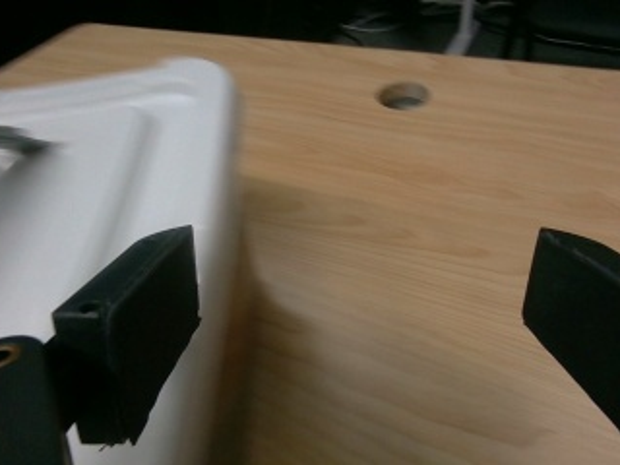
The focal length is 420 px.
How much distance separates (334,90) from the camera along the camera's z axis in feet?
1.388

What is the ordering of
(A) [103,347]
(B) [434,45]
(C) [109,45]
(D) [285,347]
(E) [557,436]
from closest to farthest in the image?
(A) [103,347] < (E) [557,436] < (D) [285,347] < (C) [109,45] < (B) [434,45]

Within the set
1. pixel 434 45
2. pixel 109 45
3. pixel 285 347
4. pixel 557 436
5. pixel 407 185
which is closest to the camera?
pixel 557 436

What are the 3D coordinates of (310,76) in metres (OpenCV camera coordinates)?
(0.001, -0.166, 0.448)

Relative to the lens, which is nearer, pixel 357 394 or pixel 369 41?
pixel 357 394

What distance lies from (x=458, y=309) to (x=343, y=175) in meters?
0.142

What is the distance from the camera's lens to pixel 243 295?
0.894 feet

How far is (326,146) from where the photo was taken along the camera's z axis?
0.363m

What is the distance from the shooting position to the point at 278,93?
17.06 inches

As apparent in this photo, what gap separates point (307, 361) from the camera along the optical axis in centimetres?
23.6

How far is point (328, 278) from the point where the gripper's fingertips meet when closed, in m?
0.160

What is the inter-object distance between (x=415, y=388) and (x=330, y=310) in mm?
66

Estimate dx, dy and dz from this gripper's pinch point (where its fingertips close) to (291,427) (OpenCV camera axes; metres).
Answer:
(-0.021, 0.092, 0.101)

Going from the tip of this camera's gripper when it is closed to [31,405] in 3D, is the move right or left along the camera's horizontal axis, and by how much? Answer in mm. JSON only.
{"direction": "left", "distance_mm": 45}

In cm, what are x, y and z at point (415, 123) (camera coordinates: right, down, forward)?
(9.3, -9.6, 36.7)

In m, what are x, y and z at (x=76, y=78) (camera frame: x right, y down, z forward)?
(-0.294, -0.194, 0.533)

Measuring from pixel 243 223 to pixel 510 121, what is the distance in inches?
9.35

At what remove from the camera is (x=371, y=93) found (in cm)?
40.8

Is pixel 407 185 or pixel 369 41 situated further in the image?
pixel 369 41

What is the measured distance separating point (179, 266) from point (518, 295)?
216 millimetres

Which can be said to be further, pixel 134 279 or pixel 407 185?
pixel 407 185

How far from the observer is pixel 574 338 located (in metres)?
0.082

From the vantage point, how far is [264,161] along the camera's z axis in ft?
1.184

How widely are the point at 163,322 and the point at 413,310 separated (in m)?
0.190

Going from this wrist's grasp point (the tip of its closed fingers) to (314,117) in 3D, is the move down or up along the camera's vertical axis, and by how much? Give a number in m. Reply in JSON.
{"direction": "up", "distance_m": 0.114}

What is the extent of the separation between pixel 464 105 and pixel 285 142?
16.3 centimetres

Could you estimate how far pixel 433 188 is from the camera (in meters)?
0.310
